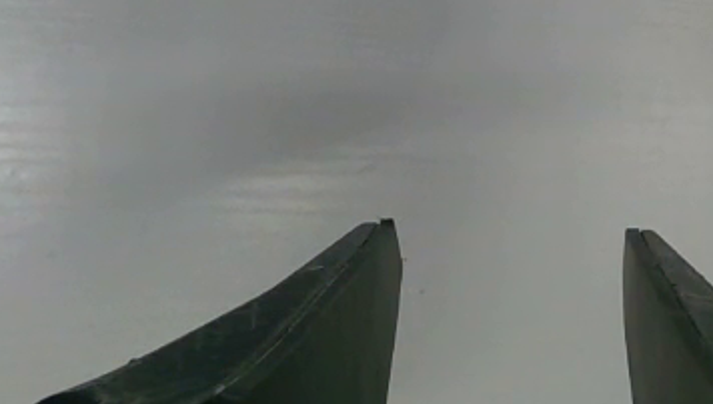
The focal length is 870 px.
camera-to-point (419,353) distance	254 mm.
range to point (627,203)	251 mm.
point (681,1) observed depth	232 mm.
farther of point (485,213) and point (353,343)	Point (485,213).
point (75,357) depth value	235 mm.
